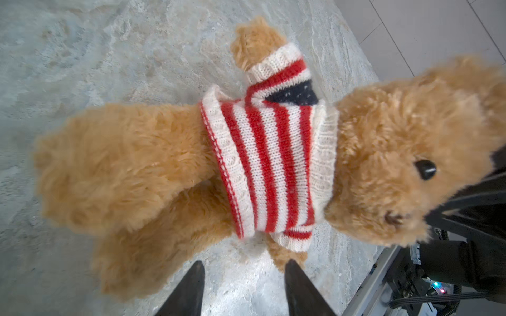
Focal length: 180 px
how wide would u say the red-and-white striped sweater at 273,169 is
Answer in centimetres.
8.4 cm wide.
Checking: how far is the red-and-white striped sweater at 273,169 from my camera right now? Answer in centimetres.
Estimated at 12.3 cm.
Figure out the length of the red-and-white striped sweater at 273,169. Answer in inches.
5.7 in.
